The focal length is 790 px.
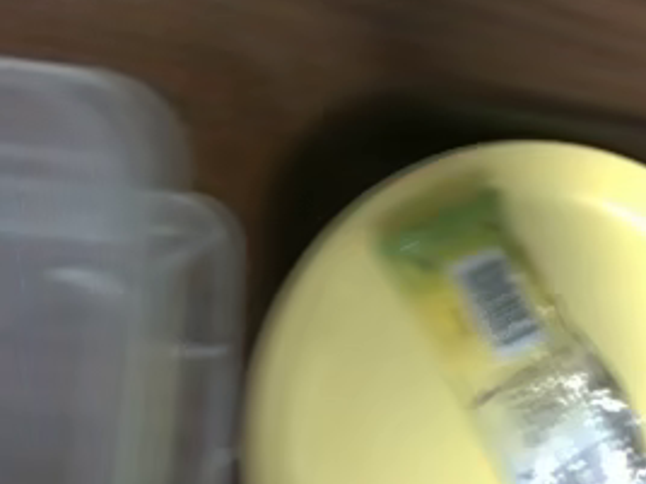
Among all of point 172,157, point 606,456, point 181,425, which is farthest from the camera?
point 172,157

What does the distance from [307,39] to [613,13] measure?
0.391ft

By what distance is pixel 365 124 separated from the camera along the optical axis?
27.2 centimetres

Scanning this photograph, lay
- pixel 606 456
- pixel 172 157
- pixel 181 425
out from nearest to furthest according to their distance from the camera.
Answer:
pixel 606 456 < pixel 181 425 < pixel 172 157

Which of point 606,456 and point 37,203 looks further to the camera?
point 37,203

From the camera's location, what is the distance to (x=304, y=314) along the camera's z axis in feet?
0.779

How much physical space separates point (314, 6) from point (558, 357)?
0.149 metres

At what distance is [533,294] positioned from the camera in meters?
0.237

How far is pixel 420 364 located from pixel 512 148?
0.075 meters

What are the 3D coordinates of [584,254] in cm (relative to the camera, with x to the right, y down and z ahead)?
(9.0, 0.4, 25.8)

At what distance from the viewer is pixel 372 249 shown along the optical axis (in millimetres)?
247

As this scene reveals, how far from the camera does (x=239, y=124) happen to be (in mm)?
269

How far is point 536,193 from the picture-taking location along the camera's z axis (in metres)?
0.255

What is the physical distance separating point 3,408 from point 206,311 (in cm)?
6.0

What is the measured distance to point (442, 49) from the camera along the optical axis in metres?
0.283

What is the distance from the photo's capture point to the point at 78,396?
24.0 cm

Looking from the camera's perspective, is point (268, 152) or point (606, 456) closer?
point (606, 456)

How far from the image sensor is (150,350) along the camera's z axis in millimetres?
245

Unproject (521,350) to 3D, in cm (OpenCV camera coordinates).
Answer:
(6.1, 3.3, 23.5)

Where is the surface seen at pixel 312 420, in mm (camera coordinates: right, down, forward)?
(-2, 53, 237)

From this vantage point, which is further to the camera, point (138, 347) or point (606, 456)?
point (138, 347)

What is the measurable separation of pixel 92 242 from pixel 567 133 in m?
0.162

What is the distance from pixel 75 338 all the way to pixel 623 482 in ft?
0.543
